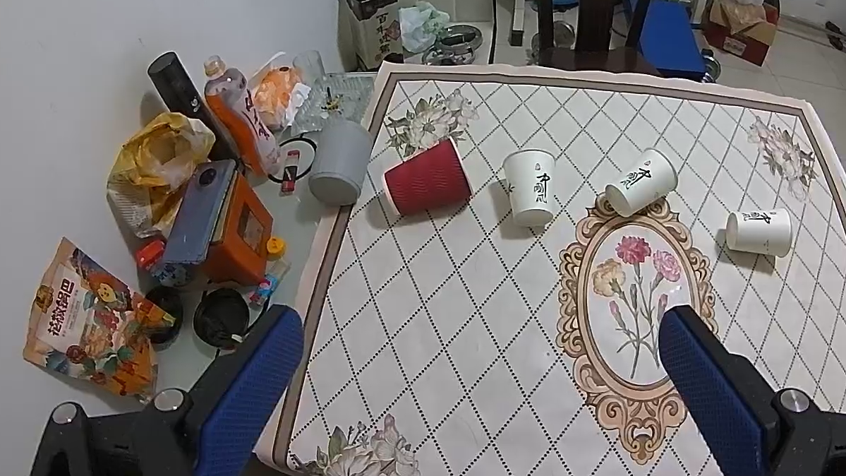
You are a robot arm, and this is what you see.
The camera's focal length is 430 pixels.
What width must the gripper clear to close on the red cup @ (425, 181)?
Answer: I'd put it at 8 cm.
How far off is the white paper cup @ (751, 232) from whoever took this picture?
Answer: Roughly 51 cm from the viewpoint.
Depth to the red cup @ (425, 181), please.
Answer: 57 cm, roughly.
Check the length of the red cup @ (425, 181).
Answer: That's around 11 cm.
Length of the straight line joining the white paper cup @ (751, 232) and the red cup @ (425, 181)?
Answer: They're about 46 cm apart.
